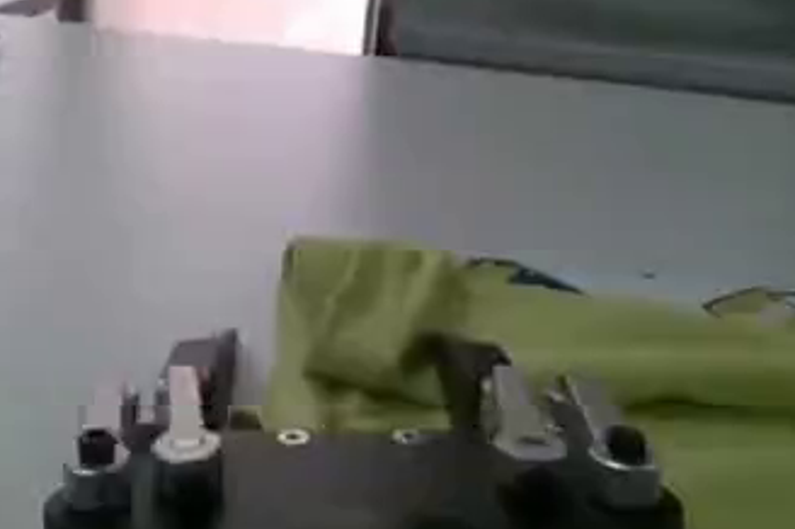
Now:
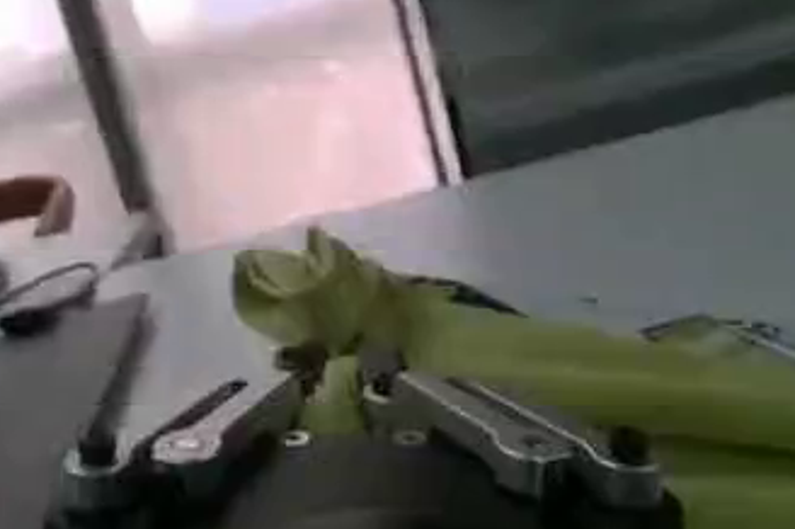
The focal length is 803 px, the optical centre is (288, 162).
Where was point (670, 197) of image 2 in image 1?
[502, 115]
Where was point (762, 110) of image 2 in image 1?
[630, 87]
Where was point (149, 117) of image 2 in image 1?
out of view
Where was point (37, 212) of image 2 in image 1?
out of view
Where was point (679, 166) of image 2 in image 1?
[529, 99]
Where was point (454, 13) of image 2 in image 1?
out of view
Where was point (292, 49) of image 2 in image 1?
out of view
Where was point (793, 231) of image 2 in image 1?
[578, 166]
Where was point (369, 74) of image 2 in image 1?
out of view
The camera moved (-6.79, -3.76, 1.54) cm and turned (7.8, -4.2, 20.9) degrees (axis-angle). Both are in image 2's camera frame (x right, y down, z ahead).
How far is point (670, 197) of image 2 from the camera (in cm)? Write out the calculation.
Same point in image 1: (502, 115)
Lens distortion: small
Without the rotation = (502, 115) rotated by (-7.8, 4.2, -20.9) degrees = (552, 137)
Shift in x = 552 - 670 = -118 px
Pixels from centre = 552 - 288 = 264 px
Depth = (focal length * move right - pixels from centre * move ahead) / shift = (803 * (-6.79) - 264 * 1.54) / (-118) = (-5452.37 - 406.56) / (-118) = -5858.93 / (-118) = 49.7 cm
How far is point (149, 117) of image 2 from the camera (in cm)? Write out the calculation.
Same point in image 1: out of view, so can't triangulate
Estimated depth: about 183.8 cm
